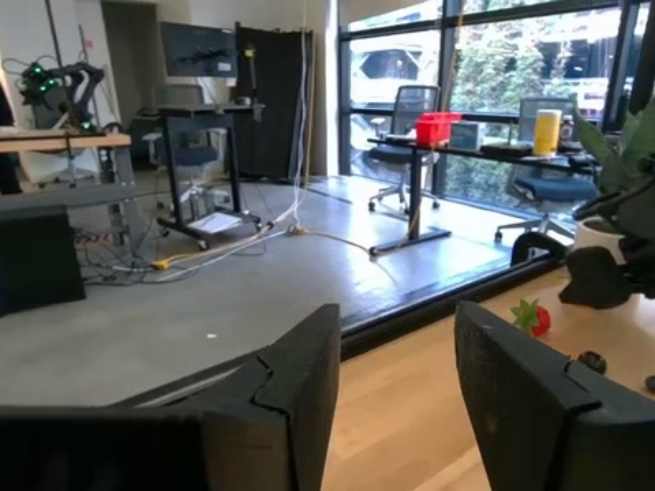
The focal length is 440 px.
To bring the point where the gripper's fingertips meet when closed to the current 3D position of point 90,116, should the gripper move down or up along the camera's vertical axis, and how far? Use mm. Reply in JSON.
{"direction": "up", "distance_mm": 819}

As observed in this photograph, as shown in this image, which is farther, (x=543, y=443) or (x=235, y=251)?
(x=235, y=251)

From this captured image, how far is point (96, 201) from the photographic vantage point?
2537 mm

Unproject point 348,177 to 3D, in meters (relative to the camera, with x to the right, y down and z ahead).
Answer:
(0.258, -0.791, 5.187)

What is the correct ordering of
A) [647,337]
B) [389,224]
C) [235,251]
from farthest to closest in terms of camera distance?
[389,224], [235,251], [647,337]

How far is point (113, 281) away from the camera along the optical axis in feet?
8.76

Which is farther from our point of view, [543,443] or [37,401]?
[37,401]

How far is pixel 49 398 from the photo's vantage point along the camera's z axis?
169.1 cm

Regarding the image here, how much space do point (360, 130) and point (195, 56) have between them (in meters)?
2.10

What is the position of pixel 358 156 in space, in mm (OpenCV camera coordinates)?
(345, -978, 4837)

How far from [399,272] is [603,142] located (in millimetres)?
2183

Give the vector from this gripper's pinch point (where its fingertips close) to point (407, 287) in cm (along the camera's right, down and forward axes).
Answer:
(44.0, 21.7, 238.5)

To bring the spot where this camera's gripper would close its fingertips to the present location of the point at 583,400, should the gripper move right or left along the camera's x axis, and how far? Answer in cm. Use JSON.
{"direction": "right", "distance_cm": 1.7}

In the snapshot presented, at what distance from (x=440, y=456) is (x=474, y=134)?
218.3cm

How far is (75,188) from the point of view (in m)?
2.55

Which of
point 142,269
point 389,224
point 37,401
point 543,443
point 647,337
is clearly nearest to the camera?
point 543,443

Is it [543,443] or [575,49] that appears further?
[575,49]

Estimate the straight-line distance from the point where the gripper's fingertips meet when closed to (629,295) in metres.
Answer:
0.41

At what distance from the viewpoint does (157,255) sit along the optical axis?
298.9 cm

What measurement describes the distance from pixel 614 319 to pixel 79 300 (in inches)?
101.44

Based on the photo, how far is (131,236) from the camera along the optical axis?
108.77 inches

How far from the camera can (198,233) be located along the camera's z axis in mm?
3070

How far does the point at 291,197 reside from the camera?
436.2cm

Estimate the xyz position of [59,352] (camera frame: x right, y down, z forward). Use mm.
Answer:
(-1157, 465, 1985)

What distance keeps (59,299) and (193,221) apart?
1.05 metres

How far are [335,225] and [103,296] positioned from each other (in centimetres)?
172.7

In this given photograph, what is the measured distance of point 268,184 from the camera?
15.553 ft
